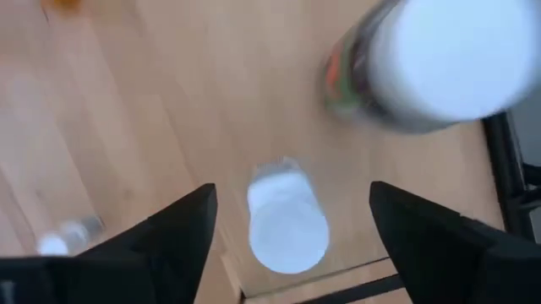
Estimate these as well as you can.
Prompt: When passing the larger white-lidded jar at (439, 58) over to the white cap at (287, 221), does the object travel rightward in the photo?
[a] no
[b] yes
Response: [a]

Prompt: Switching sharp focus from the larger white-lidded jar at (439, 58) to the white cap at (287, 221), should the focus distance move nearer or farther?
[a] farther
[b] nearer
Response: [a]

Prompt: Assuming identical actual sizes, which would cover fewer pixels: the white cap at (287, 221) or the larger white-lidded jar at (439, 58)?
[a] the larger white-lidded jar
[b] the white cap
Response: [b]

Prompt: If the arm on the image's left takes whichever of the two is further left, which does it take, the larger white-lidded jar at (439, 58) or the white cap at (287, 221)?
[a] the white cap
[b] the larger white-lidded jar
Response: [a]

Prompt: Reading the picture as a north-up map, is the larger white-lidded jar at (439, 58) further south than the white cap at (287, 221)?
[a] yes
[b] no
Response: [b]

